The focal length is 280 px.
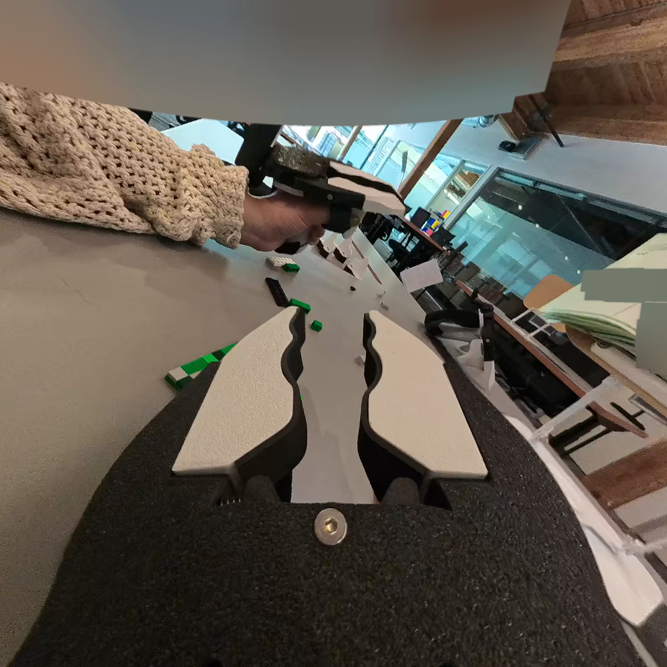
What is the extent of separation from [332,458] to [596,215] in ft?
17.112

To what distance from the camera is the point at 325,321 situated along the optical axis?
336 mm

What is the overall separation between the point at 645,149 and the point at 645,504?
389.3 cm

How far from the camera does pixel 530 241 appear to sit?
171.16 inches

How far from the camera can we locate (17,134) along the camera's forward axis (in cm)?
19.1

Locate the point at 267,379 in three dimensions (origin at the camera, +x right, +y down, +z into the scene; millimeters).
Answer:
(-20, 14, 86)

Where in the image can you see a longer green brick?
(300, 305)

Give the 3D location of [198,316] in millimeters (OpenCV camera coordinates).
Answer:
(-104, -13, 217)

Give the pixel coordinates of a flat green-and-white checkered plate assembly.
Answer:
(196, 366)

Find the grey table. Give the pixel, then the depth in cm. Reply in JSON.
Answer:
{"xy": [90, 324], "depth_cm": 16.1}

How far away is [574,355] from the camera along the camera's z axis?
89.87 inches

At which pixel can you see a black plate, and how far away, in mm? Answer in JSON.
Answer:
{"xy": [276, 290], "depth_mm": 309}

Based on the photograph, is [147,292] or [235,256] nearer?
[147,292]

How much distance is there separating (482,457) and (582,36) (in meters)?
5.148

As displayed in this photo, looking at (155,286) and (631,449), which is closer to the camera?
(155,286)

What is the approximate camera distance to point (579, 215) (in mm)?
3875

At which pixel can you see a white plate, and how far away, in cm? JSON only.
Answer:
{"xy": [278, 260], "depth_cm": 38.0}

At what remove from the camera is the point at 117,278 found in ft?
0.648

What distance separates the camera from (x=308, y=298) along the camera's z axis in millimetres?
358

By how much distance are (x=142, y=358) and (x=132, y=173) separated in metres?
0.167

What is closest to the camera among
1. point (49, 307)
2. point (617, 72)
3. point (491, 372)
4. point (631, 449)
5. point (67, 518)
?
point (67, 518)

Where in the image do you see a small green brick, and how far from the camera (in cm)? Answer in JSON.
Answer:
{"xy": [316, 325], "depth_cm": 30.1}

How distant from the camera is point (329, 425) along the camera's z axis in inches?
8.37
